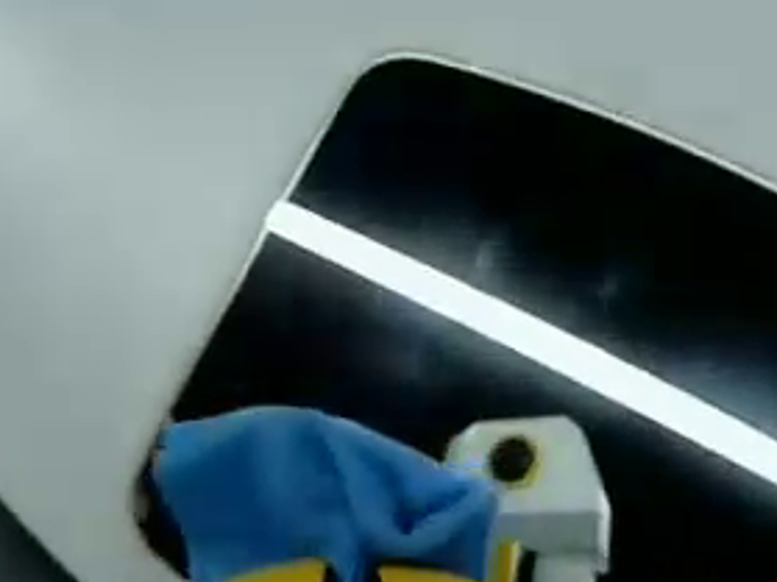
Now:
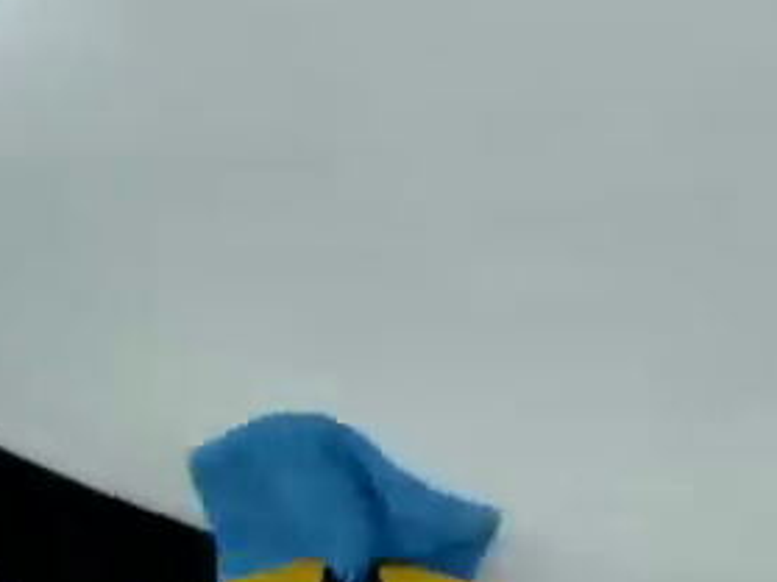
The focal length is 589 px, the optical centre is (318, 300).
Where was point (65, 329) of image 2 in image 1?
out of view
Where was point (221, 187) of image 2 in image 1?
out of view
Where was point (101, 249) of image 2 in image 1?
out of view
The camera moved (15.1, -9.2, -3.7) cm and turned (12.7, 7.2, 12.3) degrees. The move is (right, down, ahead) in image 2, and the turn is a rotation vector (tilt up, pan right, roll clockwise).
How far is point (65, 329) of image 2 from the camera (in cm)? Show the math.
In image 1: out of view, so can't triangulate
Depth ≈ 22.5 cm
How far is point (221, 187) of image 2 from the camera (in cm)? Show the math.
In image 1: out of view, so can't triangulate
Depth ≈ 23.1 cm
